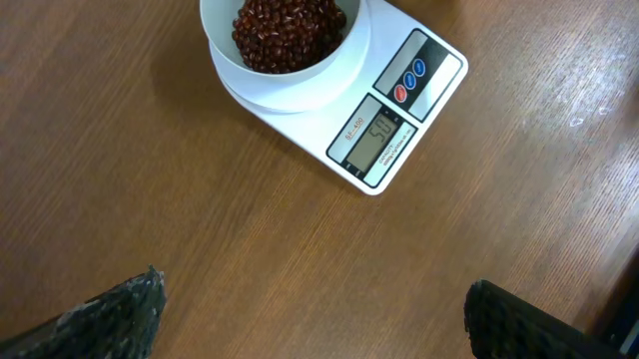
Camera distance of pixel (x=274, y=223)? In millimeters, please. I'd estimate 309 millimeters.
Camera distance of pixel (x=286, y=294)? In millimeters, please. I'd estimate 302 millimeters.
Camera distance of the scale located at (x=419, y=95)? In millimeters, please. I'd estimate 291 millimeters.
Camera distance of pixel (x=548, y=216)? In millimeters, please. I'd estimate 291 millimeters.
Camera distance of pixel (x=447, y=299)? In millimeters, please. I'd estimate 291 millimeters.
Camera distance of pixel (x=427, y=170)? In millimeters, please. I'd estimate 302 millimeters.
